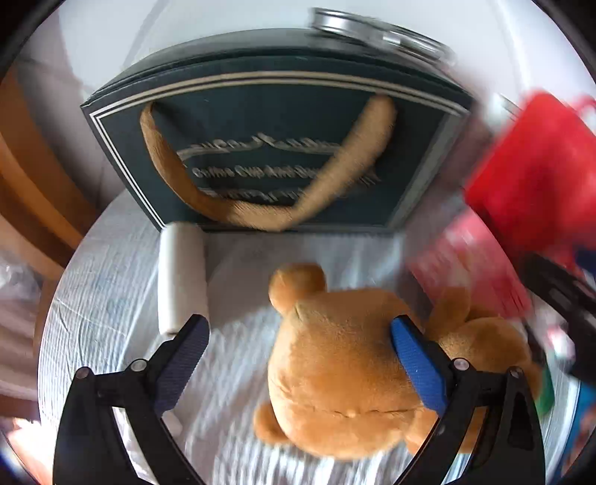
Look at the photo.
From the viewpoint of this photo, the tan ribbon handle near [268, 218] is 160 mm away.
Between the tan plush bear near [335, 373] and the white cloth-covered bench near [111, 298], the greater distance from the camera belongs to the white cloth-covered bench.
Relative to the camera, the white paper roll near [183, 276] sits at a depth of 150 mm.
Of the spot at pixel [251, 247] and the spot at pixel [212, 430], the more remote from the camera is the spot at pixel [251, 247].
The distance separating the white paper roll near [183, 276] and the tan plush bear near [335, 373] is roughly 121 mm.
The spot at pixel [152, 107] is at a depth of 93 mm.
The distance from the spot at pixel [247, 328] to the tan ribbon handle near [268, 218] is 87 mm.
